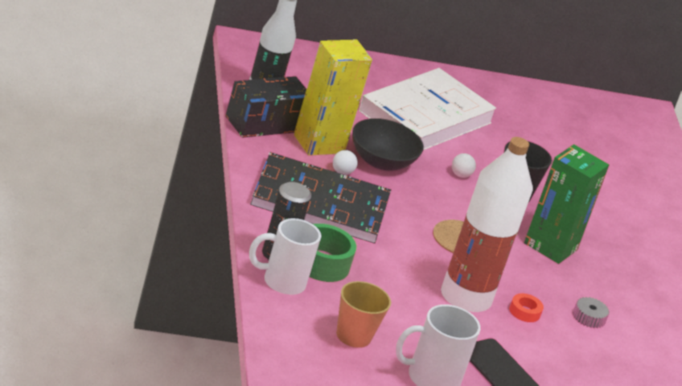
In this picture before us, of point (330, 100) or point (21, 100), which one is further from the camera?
point (21, 100)

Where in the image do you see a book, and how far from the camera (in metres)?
(329, 195), 4.093 metres

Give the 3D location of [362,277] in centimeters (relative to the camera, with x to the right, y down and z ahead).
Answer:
(3.5, 13.8, 395.3)

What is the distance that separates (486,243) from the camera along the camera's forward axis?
3.873 m

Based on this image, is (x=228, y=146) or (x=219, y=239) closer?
(x=228, y=146)

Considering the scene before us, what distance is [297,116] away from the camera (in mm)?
4242

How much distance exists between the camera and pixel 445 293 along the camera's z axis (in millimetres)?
3960

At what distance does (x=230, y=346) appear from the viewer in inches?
194.21

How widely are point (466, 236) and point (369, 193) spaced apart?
292 millimetres

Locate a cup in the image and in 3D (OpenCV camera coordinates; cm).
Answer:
(361,313), at (3.2, 18.7, 373.9)

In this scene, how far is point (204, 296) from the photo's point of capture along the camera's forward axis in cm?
486.9

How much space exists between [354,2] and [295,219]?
2.500 feet

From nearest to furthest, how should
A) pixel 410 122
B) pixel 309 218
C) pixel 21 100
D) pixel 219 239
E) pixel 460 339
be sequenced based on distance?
pixel 460 339, pixel 309 218, pixel 410 122, pixel 219 239, pixel 21 100

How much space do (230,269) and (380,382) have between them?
1147 mm

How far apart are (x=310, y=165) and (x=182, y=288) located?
2.569 feet

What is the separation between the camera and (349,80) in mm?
4145

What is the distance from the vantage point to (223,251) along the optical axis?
189.29 inches

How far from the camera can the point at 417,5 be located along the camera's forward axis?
4.517 meters

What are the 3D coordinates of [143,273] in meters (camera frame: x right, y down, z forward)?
(-0.416, 0.169, 5.065)
